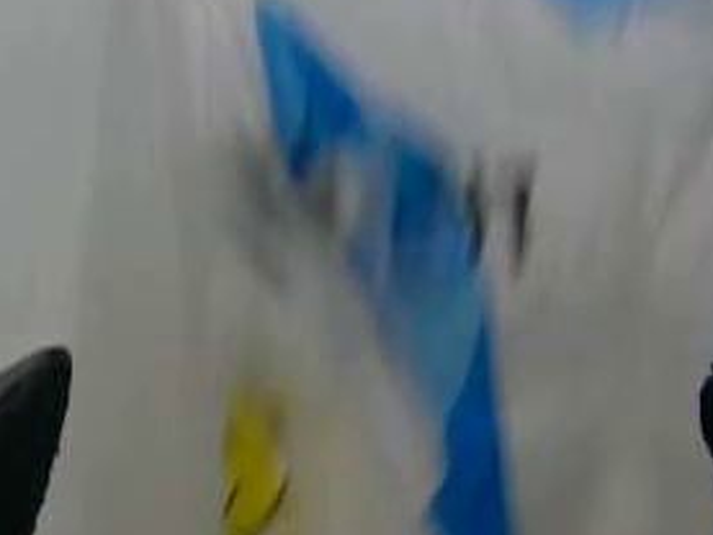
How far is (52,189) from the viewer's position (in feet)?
1.111

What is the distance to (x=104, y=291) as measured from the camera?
36.3 cm

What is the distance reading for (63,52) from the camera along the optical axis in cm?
32.8

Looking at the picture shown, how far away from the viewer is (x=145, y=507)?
40.1 centimetres

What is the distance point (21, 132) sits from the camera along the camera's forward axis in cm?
32.6

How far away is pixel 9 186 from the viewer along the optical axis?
1.078 ft
